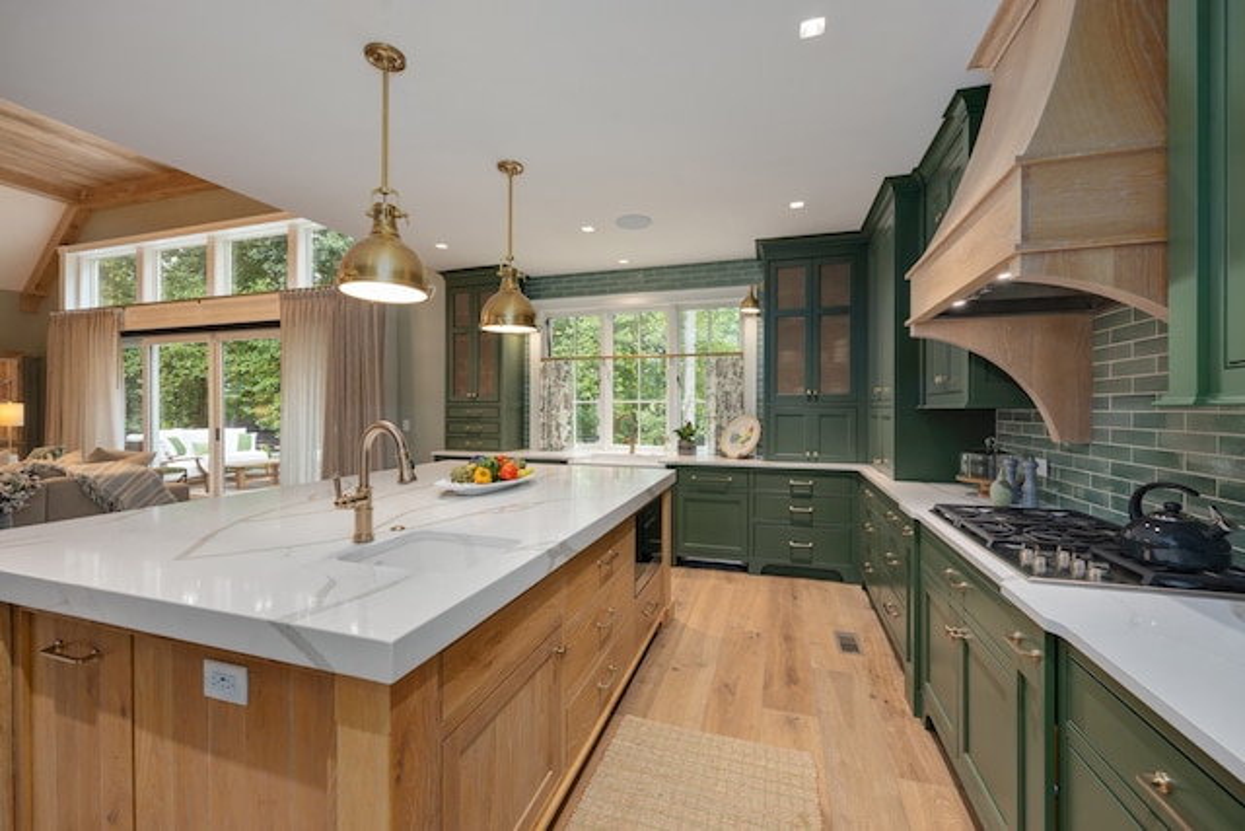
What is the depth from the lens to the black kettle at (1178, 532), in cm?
116.5
